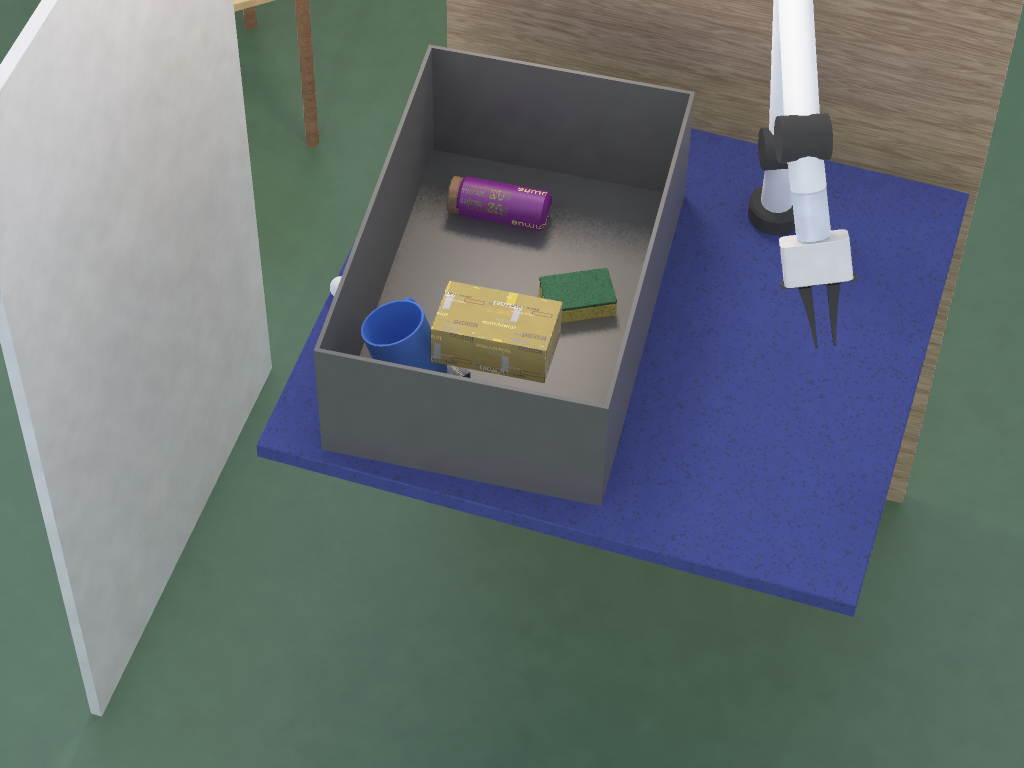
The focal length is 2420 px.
Check whether the distance from the camera to the spot at (594, 207) is below 1.6 m. (Y/N) N.
How distant is the mug seen at (400, 335) from the box seen at (496, 331)? [m] Just the number. 0.17
Estimate depth: the box seen at (496, 331). [m] Just the number. 3.25
